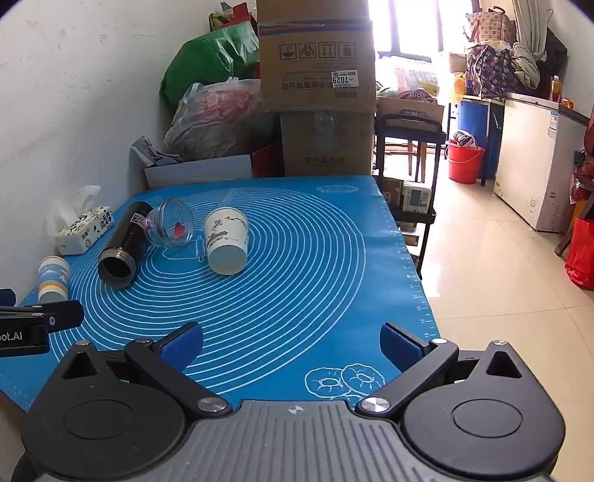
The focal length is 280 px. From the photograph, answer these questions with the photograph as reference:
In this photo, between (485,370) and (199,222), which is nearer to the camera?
(485,370)

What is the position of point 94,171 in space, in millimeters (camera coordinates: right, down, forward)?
(-516, -228, 543)

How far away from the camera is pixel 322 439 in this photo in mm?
47

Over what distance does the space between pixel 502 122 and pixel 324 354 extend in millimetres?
2380

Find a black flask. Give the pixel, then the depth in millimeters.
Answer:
(123,245), 341 millimeters

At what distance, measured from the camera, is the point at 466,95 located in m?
1.66

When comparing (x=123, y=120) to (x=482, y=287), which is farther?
(x=482, y=287)

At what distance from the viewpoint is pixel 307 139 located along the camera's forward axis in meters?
0.68

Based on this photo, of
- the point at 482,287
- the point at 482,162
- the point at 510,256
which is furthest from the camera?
the point at 482,162

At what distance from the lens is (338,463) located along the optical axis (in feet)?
0.13

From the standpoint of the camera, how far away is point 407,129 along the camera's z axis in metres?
0.64

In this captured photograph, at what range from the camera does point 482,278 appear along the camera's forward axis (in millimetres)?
983

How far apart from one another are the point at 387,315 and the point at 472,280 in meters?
0.95

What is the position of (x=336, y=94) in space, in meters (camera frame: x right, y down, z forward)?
(0.087, -0.365, 0.526)

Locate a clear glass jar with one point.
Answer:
(171,223)

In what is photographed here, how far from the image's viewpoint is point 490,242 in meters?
1.20

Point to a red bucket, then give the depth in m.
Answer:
[464,159], 1.767 m

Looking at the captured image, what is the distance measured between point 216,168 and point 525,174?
1.85 m

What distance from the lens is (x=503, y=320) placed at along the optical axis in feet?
2.59

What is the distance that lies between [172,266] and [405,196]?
64.9 cm
